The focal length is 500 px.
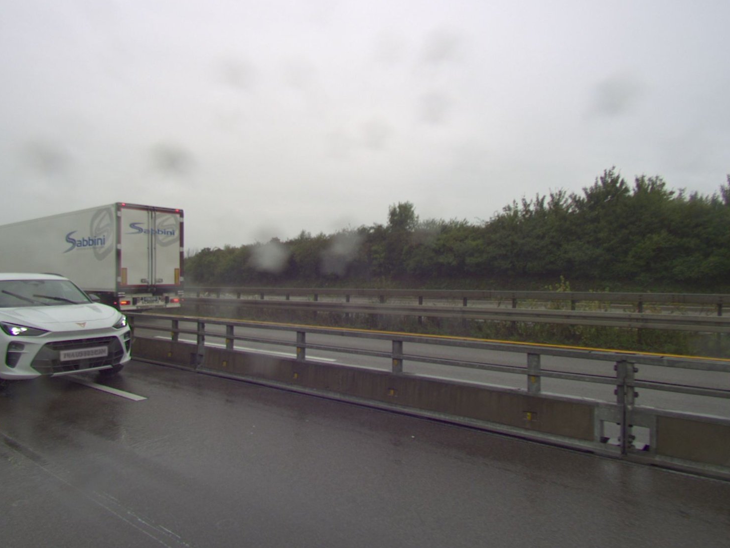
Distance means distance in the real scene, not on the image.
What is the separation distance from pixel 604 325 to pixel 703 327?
5.58 feet

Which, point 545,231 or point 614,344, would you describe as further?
point 545,231

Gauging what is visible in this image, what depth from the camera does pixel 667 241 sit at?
3210 centimetres

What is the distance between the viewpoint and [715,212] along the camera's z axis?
104 ft

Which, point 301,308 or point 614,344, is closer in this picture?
point 614,344

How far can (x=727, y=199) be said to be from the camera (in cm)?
3229

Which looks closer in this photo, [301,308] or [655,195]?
[301,308]

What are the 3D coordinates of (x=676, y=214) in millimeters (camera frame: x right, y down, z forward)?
(18774, -3519, 32122)

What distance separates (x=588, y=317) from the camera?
37.6 ft

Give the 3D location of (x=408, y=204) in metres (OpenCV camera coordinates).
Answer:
(3.93, -6.34, 46.81)

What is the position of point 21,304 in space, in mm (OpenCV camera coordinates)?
(-5305, 469, 7229)

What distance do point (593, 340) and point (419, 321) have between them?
4.43 m

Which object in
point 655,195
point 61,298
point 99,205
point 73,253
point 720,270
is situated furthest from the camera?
point 655,195

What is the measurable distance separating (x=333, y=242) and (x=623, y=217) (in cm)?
2673

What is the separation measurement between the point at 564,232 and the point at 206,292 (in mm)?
28126

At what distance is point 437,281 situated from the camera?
41.5 meters

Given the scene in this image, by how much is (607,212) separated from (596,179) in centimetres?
303

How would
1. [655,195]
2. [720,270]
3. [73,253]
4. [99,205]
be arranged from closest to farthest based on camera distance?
[99,205] < [73,253] < [720,270] < [655,195]

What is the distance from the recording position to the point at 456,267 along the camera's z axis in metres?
39.2

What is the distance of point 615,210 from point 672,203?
310cm

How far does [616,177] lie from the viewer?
117ft

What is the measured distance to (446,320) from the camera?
13.8 meters

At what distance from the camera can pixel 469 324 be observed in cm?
1368
